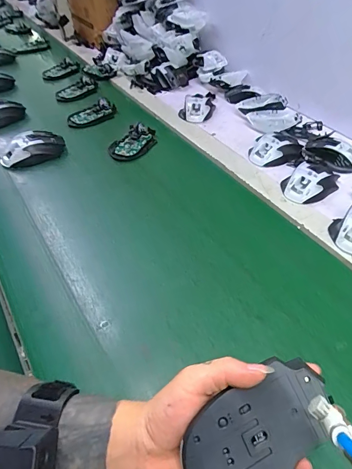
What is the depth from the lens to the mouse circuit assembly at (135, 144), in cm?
70.0
